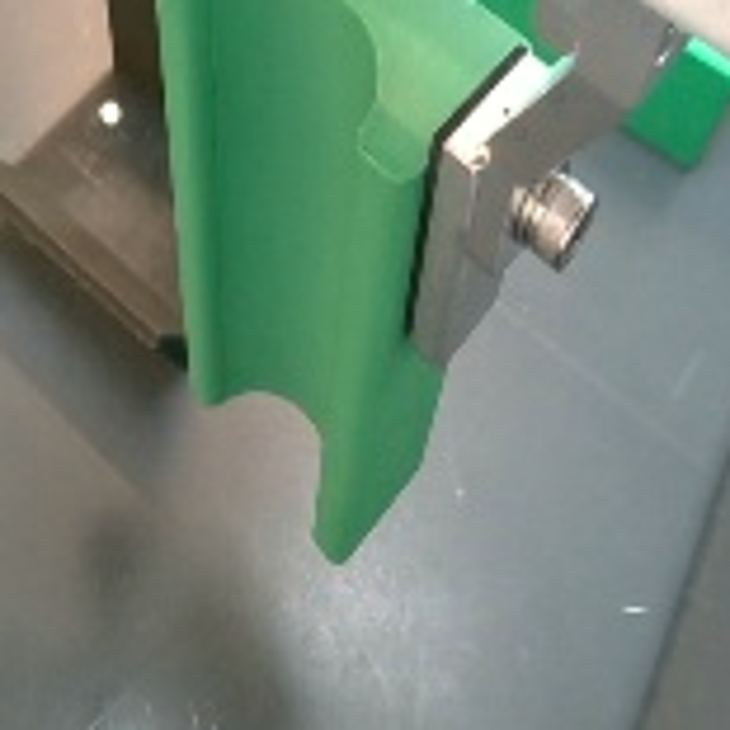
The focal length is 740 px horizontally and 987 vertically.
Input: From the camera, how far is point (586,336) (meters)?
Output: ~0.357 meters.
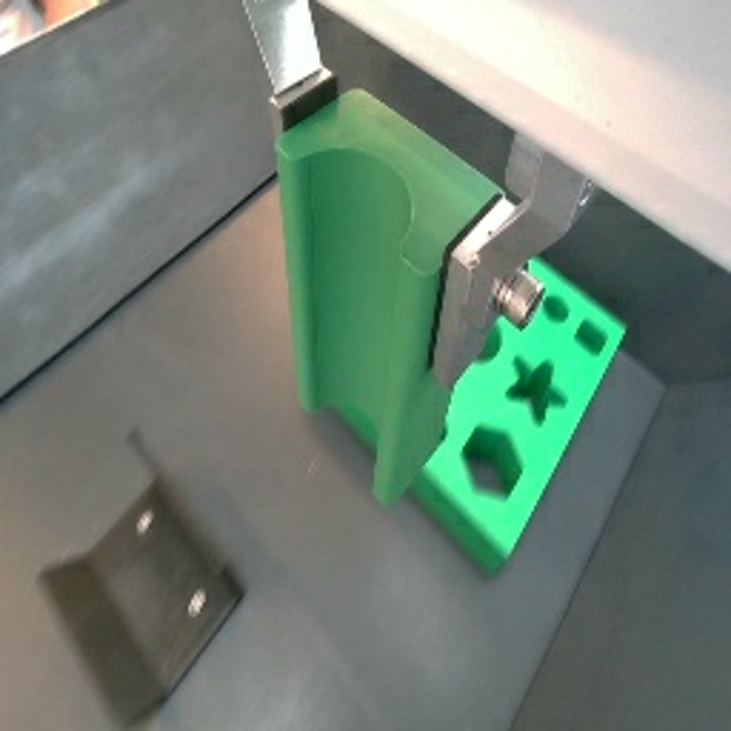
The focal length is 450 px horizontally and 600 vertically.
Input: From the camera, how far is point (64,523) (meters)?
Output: ~0.401 meters.
